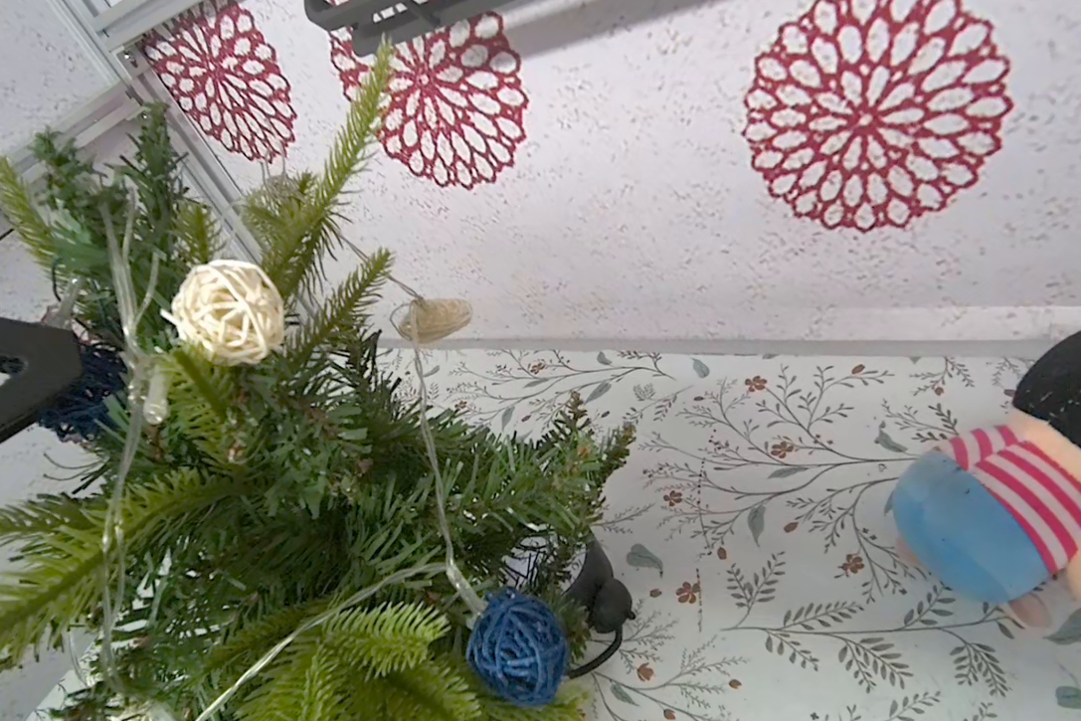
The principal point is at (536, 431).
**What is the position of the blue ball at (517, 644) in cm, measured from the camera along the axes x right, y down, z forward?**
[-0.6, 6.1, 19.5]

